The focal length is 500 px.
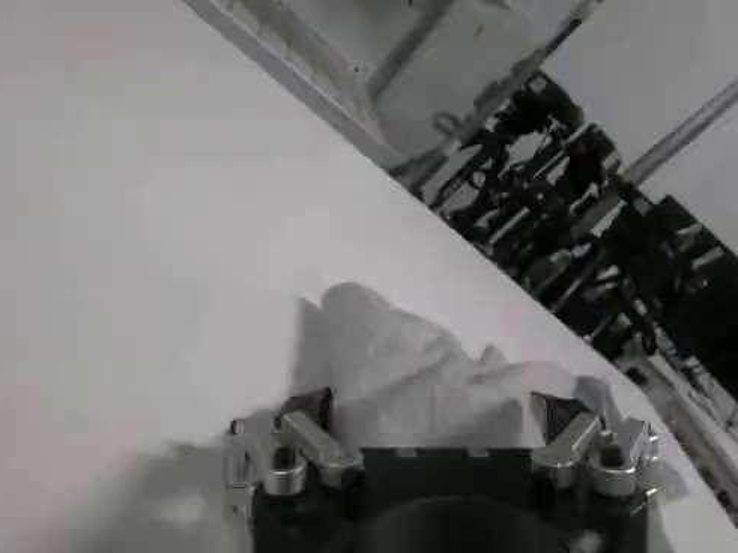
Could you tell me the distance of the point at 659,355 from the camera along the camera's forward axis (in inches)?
71.15

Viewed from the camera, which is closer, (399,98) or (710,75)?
(399,98)

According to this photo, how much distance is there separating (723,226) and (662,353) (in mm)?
741

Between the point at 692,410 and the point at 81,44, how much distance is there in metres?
1.63

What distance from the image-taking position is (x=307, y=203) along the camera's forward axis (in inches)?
14.21

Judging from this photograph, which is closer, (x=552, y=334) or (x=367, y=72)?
(x=552, y=334)

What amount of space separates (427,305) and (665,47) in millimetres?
1694

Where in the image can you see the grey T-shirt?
(402, 368)

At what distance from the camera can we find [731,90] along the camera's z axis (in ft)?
5.64

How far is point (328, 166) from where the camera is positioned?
448 millimetres

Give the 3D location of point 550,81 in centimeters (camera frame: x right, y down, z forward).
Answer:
(41.0, -43.7, 109.1)

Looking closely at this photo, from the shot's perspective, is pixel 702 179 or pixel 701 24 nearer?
pixel 701 24

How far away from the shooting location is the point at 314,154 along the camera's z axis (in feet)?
1.47

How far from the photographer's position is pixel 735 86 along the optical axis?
1716 millimetres

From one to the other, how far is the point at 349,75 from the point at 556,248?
81.7 centimetres

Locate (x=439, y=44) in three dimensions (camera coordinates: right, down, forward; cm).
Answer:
(15.5, -50.4, 107.1)

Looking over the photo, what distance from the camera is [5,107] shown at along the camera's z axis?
210mm

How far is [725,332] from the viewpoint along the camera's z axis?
158.0 cm
